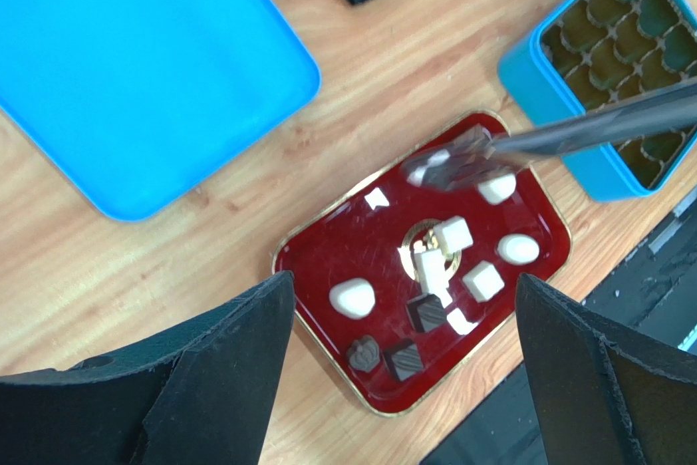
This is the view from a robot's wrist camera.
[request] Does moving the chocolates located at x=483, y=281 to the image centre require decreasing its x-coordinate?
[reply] yes
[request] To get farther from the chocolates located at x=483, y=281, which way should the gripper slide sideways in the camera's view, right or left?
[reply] left
